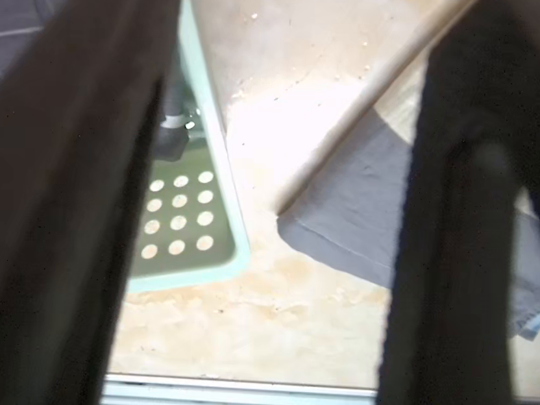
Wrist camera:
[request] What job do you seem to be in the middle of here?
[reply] Possibly putting cloth items into a basket
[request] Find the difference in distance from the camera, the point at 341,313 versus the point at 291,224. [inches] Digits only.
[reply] 3.6
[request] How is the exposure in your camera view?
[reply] Bright, with washed-out glare on the surface
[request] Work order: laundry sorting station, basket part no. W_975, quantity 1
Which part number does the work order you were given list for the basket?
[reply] W_975
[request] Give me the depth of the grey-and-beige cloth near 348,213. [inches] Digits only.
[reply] 11.0
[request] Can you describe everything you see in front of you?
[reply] Two dark gripper fingers frame the view on the left and right. Between and behind them are a pale green basket with round holes and a dark item inside, and a grey and beige piece of fabric. They rest on a shiny, beige, marbled surface with a pale strip along the bottom.
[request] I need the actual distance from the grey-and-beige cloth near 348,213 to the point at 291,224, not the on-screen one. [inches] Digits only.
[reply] 1.3
